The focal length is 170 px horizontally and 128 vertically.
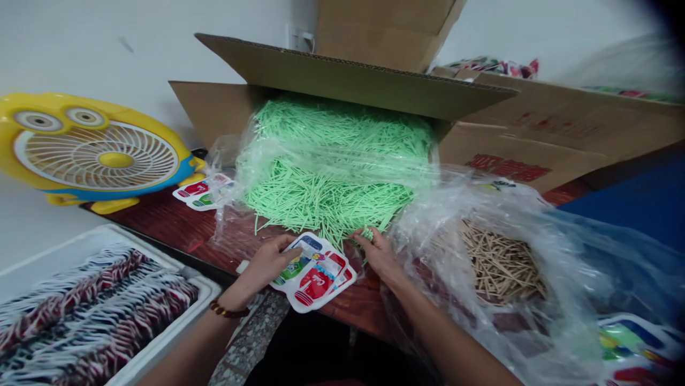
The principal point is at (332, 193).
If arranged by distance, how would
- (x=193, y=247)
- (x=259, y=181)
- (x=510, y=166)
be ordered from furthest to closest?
(x=510, y=166) > (x=259, y=181) > (x=193, y=247)

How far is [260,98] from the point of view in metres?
0.426

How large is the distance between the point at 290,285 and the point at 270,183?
1.015 ft

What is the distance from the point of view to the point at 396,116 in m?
0.491

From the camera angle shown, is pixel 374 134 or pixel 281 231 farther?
pixel 374 134

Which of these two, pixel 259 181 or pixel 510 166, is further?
pixel 510 166

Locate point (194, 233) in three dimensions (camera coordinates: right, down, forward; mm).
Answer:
(-311, 119, 380)

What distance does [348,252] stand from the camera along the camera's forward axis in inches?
15.09

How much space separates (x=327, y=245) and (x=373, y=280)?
129mm

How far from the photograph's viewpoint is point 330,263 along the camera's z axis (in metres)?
0.338

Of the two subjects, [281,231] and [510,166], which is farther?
[510,166]

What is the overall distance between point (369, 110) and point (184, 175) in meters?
0.562

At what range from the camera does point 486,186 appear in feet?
1.656

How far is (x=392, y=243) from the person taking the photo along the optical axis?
0.389 m

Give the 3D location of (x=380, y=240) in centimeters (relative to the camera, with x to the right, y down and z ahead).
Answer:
(9.7, 12.1, 33.4)

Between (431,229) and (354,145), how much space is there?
33.5 centimetres

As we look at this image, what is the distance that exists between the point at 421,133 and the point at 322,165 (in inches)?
12.30

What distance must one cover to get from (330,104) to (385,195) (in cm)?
38.7

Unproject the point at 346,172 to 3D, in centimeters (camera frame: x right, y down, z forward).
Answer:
(3.6, -7.5, 43.1)

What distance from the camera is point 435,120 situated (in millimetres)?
471

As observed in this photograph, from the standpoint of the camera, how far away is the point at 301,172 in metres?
0.451

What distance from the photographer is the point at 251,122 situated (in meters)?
0.435

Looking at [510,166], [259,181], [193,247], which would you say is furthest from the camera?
[510,166]
